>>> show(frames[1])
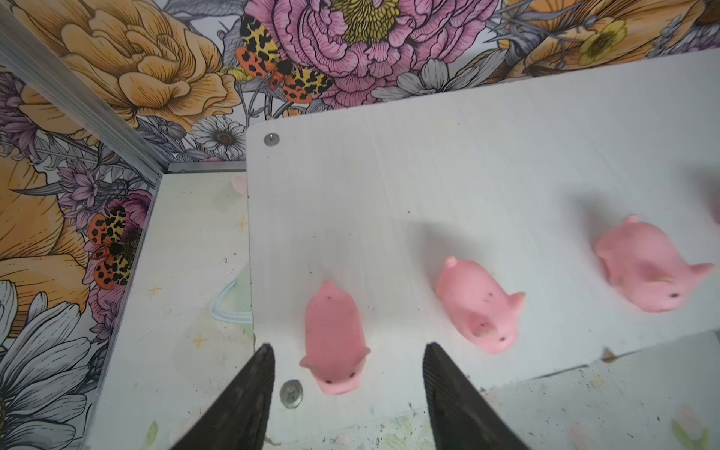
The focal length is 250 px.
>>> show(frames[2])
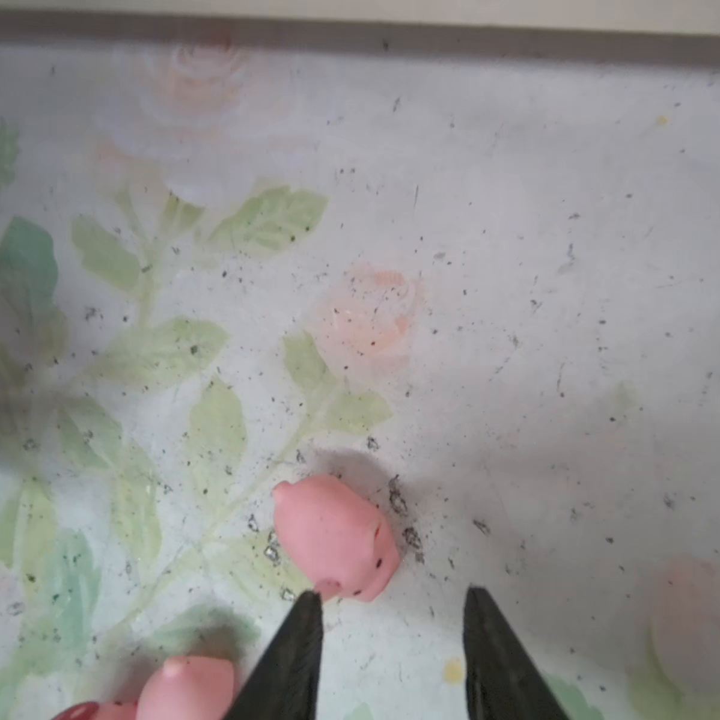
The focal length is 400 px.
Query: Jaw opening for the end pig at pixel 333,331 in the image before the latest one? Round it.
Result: Close to 3 cm.
